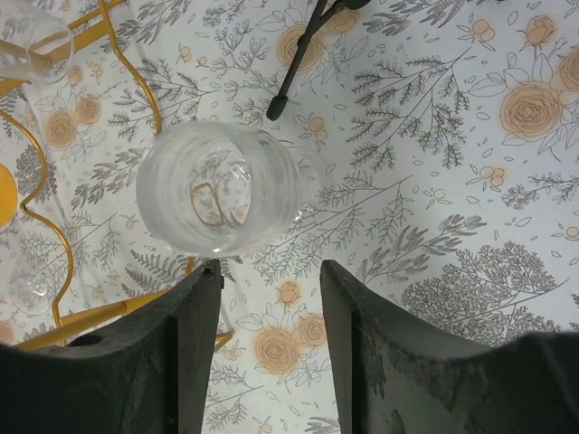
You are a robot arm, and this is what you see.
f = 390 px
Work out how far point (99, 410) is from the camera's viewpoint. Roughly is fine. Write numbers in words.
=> Five centimetres.
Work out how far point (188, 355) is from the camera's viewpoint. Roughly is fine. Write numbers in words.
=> Nine centimetres.
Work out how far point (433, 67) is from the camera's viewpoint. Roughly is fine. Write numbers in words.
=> Thirty centimetres.
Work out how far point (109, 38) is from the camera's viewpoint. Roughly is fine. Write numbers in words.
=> Thirty-seven centimetres.
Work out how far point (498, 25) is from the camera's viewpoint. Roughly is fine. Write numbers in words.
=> Twenty-nine centimetres.
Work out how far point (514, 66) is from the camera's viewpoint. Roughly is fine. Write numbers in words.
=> Twenty-nine centimetres.
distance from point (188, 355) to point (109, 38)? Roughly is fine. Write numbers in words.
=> Thirty-seven centimetres.
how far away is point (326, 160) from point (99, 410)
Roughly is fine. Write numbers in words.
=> Twenty-nine centimetres.
